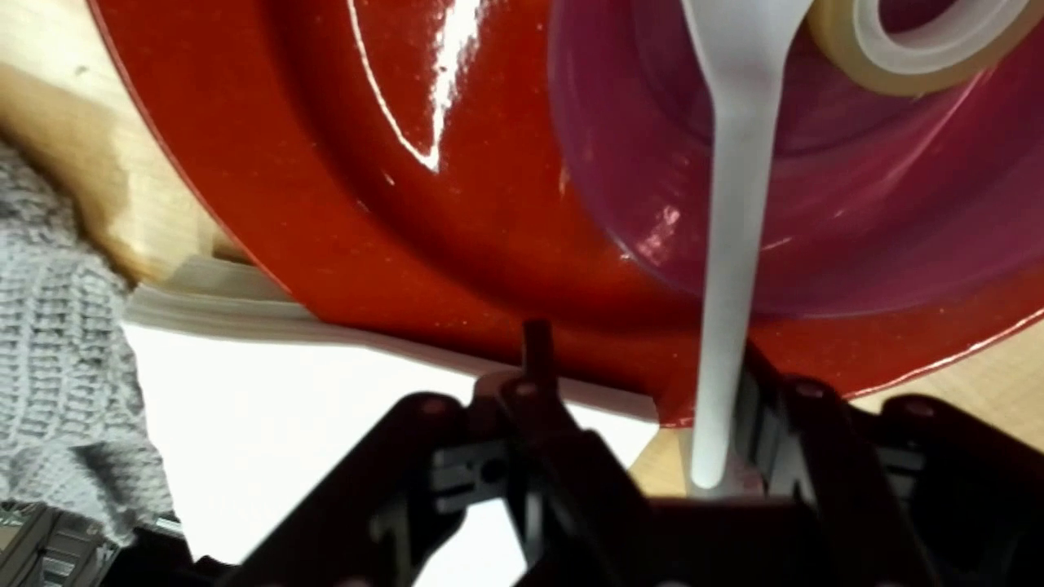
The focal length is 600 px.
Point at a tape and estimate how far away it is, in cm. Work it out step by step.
Position in the image: (902, 59)
Endpoints: (820, 48), (1011, 48)
Size in pixels = 1011 - 820 = 191 px
Physical size: about 3.8 cm
Depth = focal length * physical size / size in pixels = 600 * 3.8 / 191 = 11.9 cm
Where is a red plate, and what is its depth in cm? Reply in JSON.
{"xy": [490, 203], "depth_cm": 17.8}
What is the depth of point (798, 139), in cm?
15.5
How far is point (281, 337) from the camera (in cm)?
18.0
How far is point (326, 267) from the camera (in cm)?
17.9
